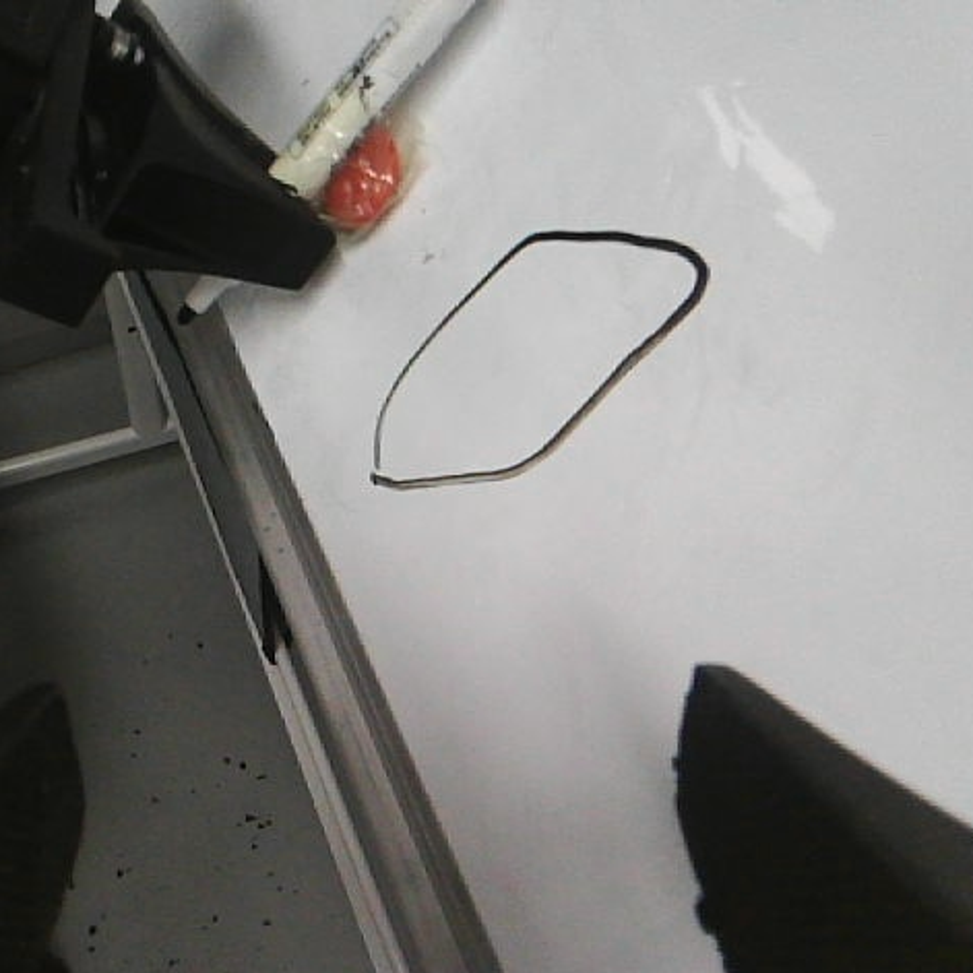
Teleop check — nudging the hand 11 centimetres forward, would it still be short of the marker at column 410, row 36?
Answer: yes
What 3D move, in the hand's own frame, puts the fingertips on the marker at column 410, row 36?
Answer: right: 0.9 centimetres, then up: 8.5 centimetres, then forward: 18.8 centimetres
